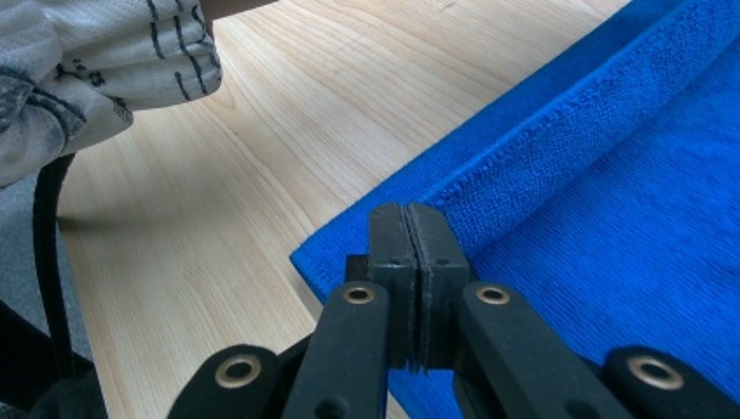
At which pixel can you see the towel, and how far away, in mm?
[629, 201], 168 mm

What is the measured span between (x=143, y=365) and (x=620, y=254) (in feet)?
0.69

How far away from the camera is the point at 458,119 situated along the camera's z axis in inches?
8.55

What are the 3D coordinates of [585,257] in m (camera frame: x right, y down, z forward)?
(0.090, 0.020, 0.157)

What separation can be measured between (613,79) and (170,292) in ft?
0.74

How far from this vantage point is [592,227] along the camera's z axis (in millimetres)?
164

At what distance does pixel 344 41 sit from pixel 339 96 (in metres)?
0.06

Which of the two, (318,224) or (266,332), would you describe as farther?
(318,224)

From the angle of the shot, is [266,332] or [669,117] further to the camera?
[669,117]

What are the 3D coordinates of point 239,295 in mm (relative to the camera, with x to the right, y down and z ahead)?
(-62, 42, 181)

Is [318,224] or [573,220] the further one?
[318,224]

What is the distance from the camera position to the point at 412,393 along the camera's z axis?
12.6cm

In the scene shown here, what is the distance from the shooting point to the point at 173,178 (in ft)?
0.76

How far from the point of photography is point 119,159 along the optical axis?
253 millimetres

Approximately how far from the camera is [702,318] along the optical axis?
126 millimetres

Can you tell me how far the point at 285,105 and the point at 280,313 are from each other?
0.464 ft

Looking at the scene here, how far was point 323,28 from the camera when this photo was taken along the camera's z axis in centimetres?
29.6

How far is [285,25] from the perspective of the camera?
0.31m
